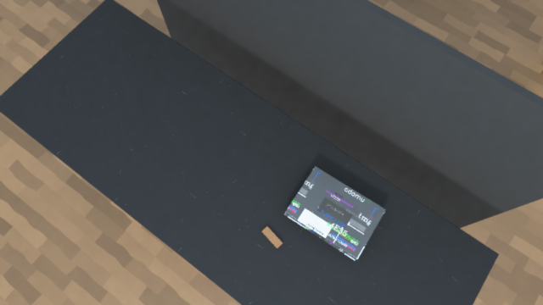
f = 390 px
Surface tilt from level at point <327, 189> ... 0°
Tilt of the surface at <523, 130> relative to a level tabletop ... 90°
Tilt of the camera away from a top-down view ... 20°
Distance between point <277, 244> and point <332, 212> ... 6.8 inches
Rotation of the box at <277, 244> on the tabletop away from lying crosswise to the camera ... 47°
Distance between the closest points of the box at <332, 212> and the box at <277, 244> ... 2.2 inches
